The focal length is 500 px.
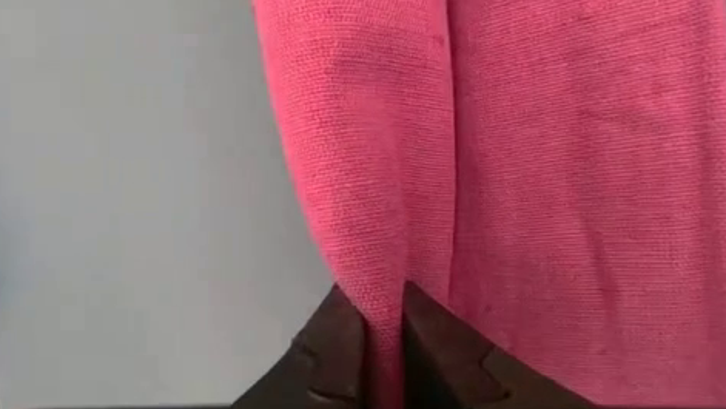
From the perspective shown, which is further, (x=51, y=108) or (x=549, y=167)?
(x=51, y=108)

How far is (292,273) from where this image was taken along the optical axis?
0.150 m

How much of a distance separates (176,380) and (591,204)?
0.514 ft

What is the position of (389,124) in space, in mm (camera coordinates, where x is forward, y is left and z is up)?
(99, -5, 16)

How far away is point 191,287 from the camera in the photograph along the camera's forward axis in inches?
6.83

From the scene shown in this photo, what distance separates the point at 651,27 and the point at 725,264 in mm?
47

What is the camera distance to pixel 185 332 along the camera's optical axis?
0.179 m

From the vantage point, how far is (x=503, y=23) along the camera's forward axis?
0.361ft

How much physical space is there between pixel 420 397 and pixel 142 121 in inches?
5.51

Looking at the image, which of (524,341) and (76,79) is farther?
(76,79)

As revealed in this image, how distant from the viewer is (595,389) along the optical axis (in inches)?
4.40

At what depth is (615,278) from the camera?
10.7cm

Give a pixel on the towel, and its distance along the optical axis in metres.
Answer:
[381, 298], 0.092 metres

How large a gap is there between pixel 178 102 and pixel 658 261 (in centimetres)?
14.1

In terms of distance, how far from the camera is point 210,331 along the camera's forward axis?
17.2cm

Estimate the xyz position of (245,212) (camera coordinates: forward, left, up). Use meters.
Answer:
(0.155, 0.037, -0.002)

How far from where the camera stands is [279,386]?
6.2cm
